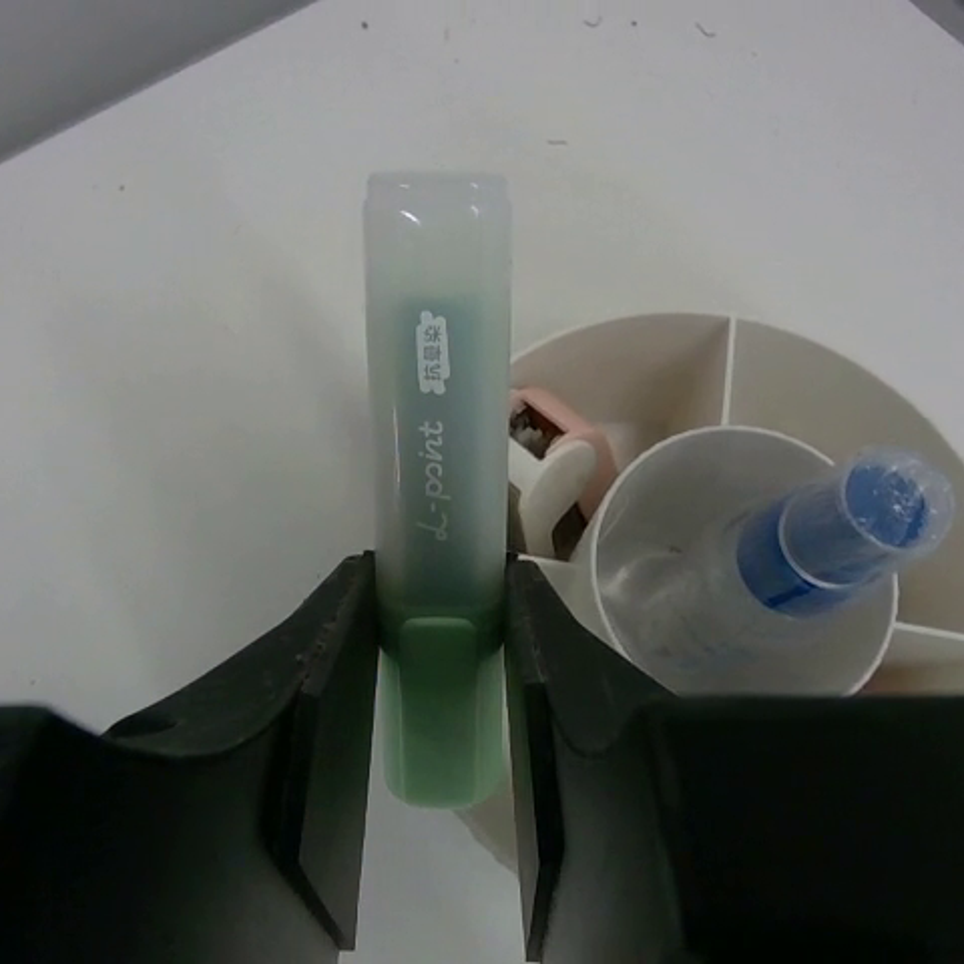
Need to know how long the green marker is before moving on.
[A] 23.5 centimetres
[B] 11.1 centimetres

B

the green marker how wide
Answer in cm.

2.2 centimetres

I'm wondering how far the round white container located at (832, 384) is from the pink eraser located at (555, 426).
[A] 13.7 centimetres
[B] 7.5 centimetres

B

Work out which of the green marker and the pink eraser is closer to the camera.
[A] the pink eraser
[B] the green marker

B

